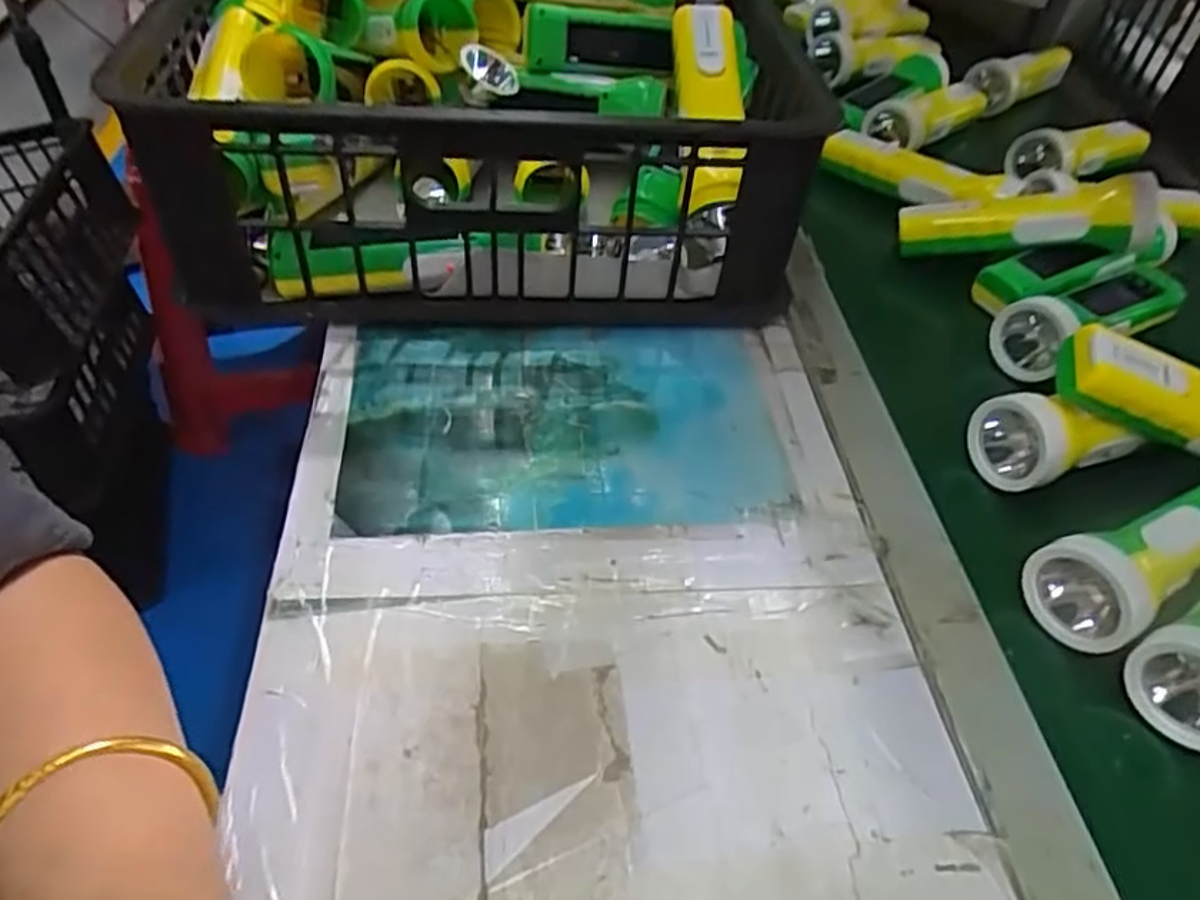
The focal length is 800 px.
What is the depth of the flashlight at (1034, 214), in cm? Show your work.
Edge pixels: (900, 250), (1165, 211)
True span ≈ 20.3 cm
Span in the image = √((1165 - 900)² + (250 - 211)²) = 268 px
Depth = focal length × true span / span in the image = 800 × 20.3 / 268 = 60.6 cm
